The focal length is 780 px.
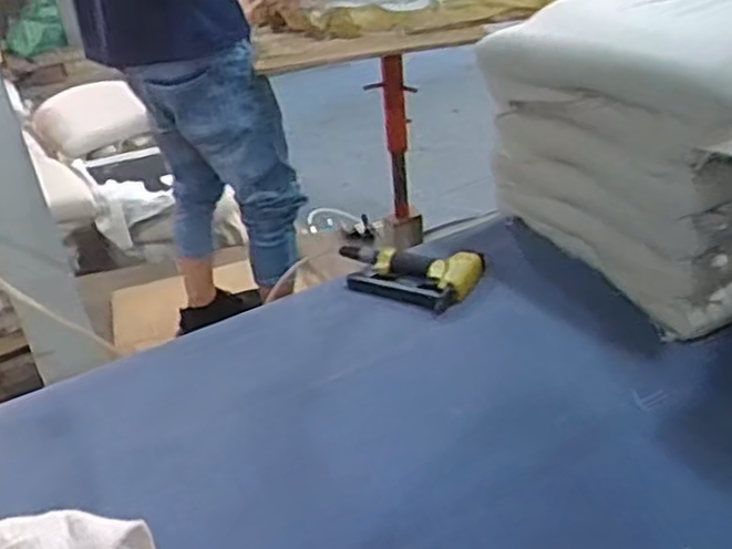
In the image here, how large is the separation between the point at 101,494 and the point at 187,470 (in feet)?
0.374

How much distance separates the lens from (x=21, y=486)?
1051 millimetres

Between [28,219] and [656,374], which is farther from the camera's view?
[28,219]

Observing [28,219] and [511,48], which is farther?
[28,219]

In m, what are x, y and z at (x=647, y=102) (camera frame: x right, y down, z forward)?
(0.363, -0.222, 0.995)

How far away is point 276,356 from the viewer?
1.209m

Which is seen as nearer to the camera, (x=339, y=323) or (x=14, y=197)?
(x=339, y=323)

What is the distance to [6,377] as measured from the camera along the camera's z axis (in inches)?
92.42

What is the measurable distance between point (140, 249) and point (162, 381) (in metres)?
1.328

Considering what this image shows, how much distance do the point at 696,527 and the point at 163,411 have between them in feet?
2.426

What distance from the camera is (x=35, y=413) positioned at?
1122mm

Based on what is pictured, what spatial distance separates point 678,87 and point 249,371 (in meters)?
0.720

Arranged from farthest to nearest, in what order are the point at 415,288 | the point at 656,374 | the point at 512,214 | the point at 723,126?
the point at 512,214 > the point at 415,288 > the point at 656,374 > the point at 723,126

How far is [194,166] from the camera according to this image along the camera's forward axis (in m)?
1.733

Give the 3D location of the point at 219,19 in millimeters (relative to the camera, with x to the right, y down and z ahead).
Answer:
(-272, -477, 1484)

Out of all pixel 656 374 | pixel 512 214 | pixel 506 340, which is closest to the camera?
pixel 656 374

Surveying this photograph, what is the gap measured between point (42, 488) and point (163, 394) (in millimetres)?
205

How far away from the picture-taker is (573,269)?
4.263 feet

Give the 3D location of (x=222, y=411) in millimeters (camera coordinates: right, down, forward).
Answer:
(-211, 201, 1168)

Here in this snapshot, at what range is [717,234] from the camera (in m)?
0.998

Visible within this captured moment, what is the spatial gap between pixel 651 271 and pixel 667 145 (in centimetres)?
20.1

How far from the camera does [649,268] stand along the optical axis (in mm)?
1124

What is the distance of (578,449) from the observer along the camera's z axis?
964 mm
